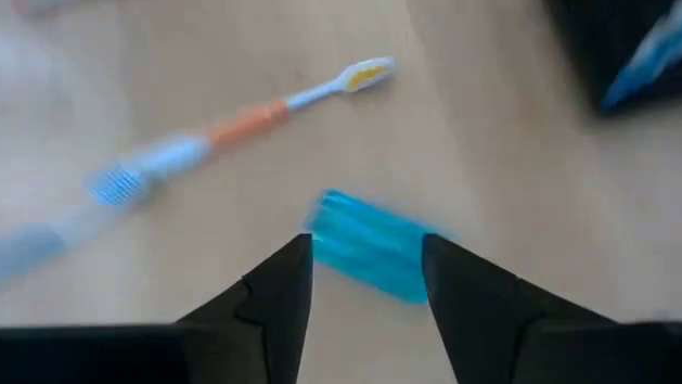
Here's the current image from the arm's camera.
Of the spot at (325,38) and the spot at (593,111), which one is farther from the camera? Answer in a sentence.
The farther one is the spot at (325,38).
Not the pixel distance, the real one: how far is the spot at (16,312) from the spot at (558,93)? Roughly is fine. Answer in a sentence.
It's about 33 cm.
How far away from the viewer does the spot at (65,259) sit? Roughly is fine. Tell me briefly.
21 cm or so.
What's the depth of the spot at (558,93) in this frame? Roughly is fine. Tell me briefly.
18 cm or so.
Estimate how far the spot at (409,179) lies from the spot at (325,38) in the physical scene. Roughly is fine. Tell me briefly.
Roughly 10 cm in a straight line.
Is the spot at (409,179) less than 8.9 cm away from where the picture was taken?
no
